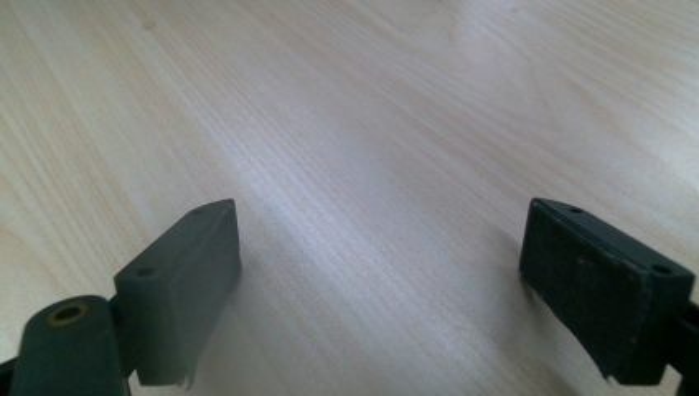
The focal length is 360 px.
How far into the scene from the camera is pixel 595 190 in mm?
116

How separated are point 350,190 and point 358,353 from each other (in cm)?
4.9

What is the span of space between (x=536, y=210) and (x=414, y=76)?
0.08 meters

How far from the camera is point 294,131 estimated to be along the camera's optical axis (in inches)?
5.08

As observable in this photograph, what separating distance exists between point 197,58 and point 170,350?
12.3cm

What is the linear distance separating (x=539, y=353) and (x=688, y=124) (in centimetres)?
10.4

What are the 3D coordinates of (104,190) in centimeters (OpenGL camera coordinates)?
(-8.1, 0.3, -11.9)

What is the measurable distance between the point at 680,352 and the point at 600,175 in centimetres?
7.4

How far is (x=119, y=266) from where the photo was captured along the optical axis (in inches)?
4.19

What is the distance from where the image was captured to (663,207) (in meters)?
0.11

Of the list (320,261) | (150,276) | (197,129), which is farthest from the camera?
(197,129)

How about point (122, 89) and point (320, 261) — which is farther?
point (122, 89)

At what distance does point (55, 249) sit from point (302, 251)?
0.08 metres

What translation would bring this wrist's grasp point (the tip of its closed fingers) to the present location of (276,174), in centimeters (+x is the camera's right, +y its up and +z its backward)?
(-3.3, 1.7, -0.8)

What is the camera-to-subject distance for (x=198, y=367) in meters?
0.09

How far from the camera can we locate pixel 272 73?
0.468 feet

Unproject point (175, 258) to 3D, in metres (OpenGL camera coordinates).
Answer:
(-0.032, -0.011, -0.067)

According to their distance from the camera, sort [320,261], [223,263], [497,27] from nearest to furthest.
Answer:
[223,263] < [320,261] < [497,27]

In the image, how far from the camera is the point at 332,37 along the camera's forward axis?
0.499 ft

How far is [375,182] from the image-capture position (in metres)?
0.12

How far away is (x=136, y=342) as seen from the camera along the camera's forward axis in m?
0.06

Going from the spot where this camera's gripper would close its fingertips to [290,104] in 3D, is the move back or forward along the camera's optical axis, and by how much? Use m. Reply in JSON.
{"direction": "forward", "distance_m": 0.023}

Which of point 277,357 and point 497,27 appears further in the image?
point 497,27

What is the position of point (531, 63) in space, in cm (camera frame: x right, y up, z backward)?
(7.4, 5.5, -14.3)

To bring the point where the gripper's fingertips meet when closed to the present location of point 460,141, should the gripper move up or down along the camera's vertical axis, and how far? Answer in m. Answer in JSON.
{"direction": "up", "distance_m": 0.029}

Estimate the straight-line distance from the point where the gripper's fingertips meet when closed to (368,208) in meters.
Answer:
0.006
